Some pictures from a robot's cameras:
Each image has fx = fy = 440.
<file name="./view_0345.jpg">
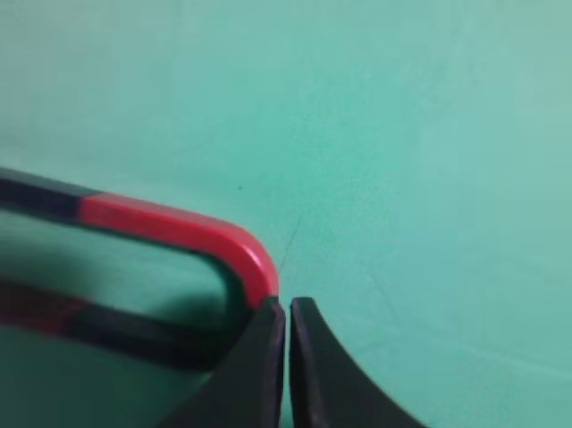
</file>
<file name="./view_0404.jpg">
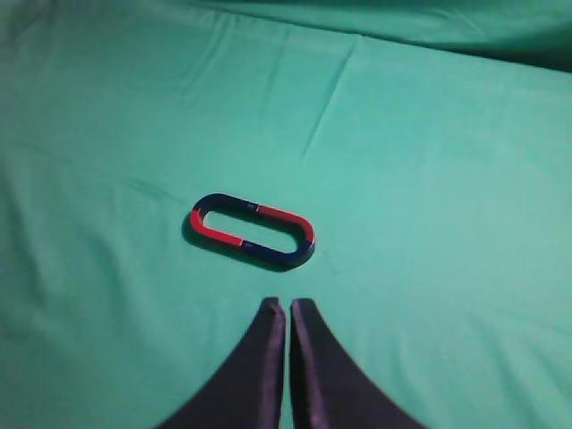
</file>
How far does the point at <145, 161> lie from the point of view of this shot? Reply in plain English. Estimated at 64.7cm.
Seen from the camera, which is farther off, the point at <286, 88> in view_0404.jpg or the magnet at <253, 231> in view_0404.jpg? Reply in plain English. The more distant is the point at <286, 88> in view_0404.jpg.
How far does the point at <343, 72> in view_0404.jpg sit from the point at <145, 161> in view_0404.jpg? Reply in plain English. Close to 32.9cm.
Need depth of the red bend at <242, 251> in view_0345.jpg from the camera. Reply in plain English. 16.7cm.
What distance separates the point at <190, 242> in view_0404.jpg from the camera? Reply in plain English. I'd say 56.2cm.
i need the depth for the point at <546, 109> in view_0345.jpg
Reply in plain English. The camera is 16.6cm from the point at <546, 109> in view_0345.jpg.
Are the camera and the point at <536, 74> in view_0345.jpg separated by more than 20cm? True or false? false
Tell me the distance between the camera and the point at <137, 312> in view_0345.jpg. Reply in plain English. Its depth is about 19.3cm.
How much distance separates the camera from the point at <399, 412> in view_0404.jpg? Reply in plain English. Roughly 6.9cm from the viewpoint.
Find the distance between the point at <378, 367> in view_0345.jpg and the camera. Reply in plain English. 19.0cm from the camera.
